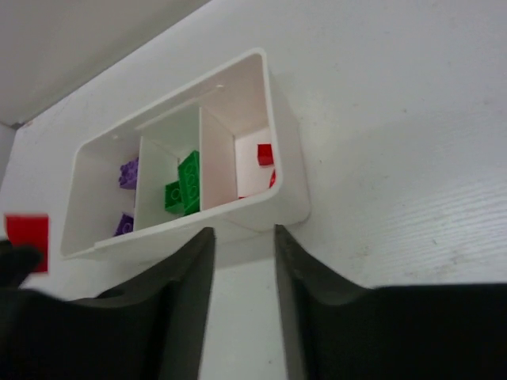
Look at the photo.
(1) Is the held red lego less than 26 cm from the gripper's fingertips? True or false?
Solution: true
